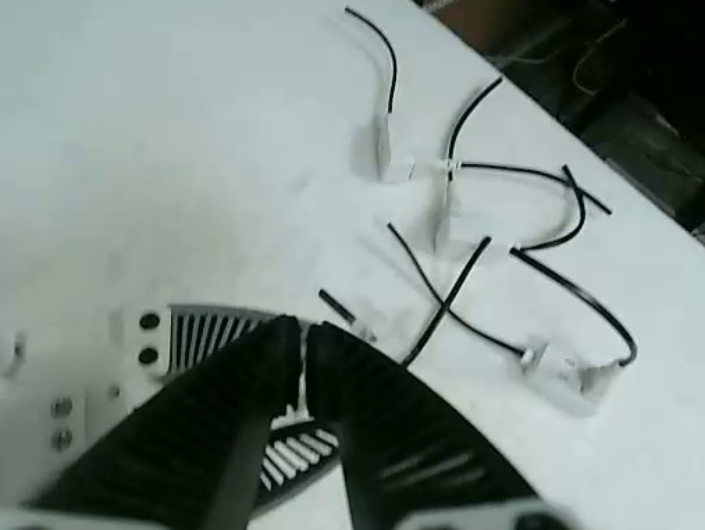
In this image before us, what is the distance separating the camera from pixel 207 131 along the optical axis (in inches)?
18.78

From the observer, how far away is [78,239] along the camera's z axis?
1.354 ft

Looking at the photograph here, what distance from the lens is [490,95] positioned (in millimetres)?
555

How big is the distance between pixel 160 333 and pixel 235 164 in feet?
1.00

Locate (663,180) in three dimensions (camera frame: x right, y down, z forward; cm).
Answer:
(71.3, -19.6, 148.9)

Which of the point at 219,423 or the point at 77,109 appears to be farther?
the point at 77,109

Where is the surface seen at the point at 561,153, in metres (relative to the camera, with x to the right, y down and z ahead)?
(0.175, -0.094, 0.540)

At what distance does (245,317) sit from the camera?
0.662 feet

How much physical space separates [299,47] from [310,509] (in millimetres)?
371

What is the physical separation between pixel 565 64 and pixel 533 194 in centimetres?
127.5

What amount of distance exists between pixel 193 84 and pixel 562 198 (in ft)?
1.02

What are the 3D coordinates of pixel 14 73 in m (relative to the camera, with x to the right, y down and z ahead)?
(-0.256, -0.146, 0.465)

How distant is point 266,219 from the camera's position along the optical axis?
0.45 meters

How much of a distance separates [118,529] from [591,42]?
1828mm

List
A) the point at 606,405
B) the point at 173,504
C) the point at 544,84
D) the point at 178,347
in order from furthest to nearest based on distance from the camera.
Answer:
the point at 544,84, the point at 606,405, the point at 178,347, the point at 173,504

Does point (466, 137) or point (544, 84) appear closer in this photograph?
point (466, 137)

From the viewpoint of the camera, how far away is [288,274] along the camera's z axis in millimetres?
432

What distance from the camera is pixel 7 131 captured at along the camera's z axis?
0.44 metres

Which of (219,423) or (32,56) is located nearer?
(219,423)

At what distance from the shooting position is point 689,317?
48.8 cm

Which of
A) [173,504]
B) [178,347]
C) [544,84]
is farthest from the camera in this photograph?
[544,84]

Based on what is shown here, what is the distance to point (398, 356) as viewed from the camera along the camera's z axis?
1.382 ft

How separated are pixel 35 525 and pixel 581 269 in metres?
0.47
